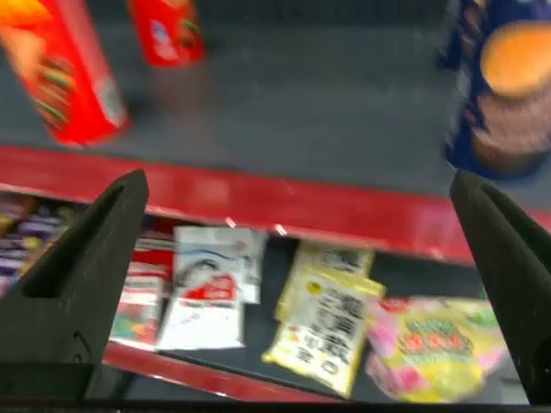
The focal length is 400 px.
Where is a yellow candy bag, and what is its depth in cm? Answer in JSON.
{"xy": [318, 346], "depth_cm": 59.7}
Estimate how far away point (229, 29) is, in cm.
50.9
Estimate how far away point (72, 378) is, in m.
0.063
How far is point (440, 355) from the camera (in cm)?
48.3
